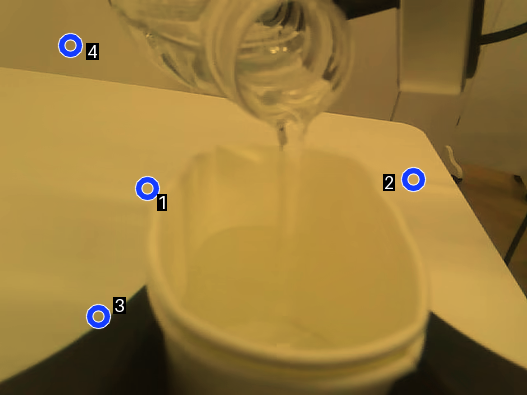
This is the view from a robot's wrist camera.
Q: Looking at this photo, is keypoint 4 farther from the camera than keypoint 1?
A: yes
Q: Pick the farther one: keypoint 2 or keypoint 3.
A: That's keypoint 2.
